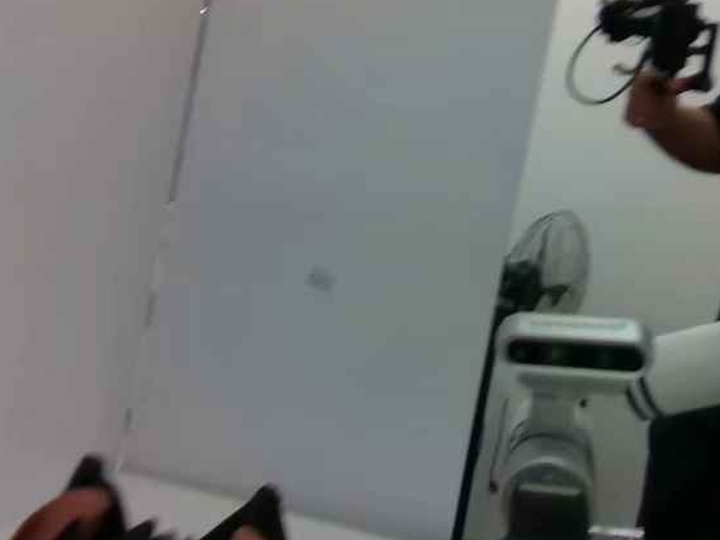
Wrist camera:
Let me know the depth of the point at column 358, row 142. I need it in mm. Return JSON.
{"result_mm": 922}
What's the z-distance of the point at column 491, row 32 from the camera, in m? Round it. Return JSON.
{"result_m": 0.90}
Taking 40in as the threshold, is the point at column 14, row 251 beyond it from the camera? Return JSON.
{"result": false}
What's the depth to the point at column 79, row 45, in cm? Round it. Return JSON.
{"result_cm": 73}
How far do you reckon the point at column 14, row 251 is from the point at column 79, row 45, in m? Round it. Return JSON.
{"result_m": 0.20}
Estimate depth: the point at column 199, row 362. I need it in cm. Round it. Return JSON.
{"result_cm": 95}
